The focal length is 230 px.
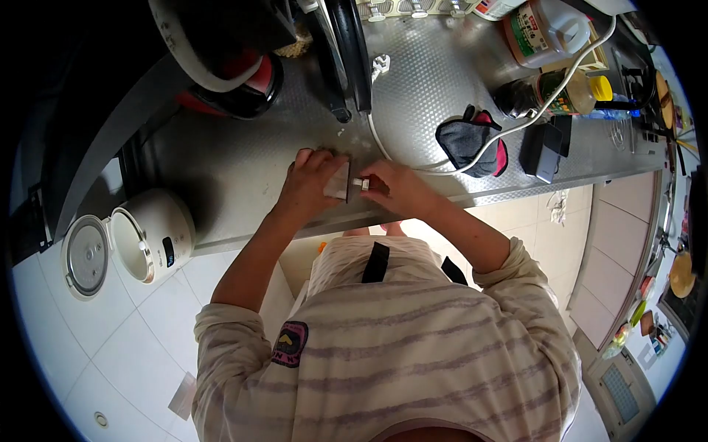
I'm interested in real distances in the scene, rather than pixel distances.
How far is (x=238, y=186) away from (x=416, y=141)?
575 millimetres

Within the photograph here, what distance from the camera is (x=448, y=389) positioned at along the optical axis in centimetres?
14.9

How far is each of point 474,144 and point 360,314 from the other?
0.355 meters

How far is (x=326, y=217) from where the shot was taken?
1.565 feet

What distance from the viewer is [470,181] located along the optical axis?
16.75 inches

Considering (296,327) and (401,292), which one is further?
(401,292)

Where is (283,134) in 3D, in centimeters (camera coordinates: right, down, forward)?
(-15.2, -17.5, 41.4)

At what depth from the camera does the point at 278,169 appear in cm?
43.6

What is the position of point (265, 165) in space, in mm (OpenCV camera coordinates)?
(-195, -118, 435)

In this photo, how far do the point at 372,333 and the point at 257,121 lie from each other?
43.4cm

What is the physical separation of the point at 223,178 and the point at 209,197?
69 mm

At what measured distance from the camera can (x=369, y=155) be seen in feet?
1.361

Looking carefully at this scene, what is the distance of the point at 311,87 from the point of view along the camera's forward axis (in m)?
0.378

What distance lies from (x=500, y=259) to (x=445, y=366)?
19.8cm

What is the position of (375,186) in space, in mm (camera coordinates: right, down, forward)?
(27, -58, 364)

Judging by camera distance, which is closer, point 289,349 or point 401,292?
point 289,349

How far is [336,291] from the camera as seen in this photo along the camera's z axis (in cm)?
27.2

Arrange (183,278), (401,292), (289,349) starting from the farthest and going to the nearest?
(183,278) → (401,292) → (289,349)

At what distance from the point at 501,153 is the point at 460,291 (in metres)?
0.321

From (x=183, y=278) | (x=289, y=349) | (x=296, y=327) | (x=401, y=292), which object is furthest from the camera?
(x=183, y=278)

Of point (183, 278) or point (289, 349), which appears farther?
point (183, 278)

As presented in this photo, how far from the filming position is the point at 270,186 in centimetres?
44.9

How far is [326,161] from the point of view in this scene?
0.350 m
